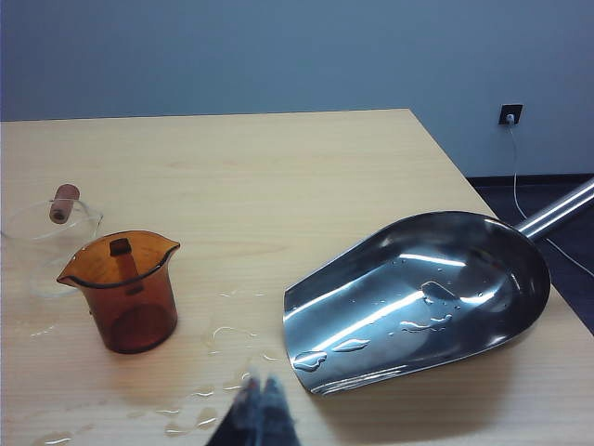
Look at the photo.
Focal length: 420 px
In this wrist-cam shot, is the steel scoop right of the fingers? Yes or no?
yes

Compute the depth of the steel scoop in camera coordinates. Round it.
about 28 cm

